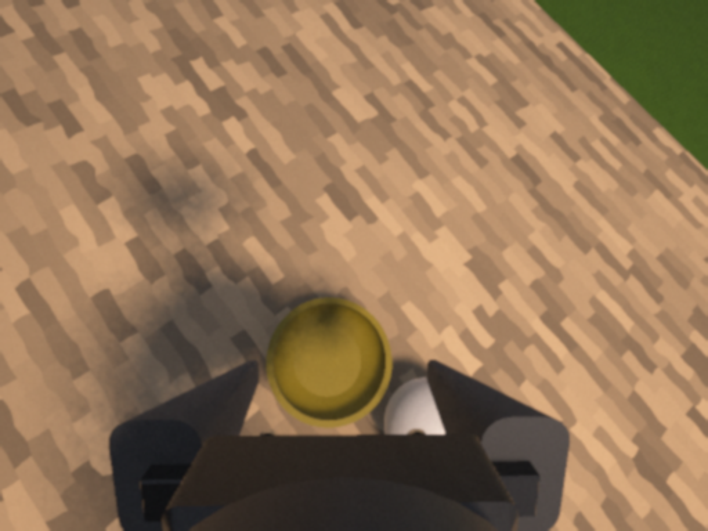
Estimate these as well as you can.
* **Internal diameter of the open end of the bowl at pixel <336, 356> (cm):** 7.4 cm
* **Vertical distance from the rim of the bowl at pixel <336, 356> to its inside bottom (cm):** 1.8 cm
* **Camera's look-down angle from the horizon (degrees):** 70°
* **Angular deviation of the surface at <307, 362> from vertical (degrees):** 90°
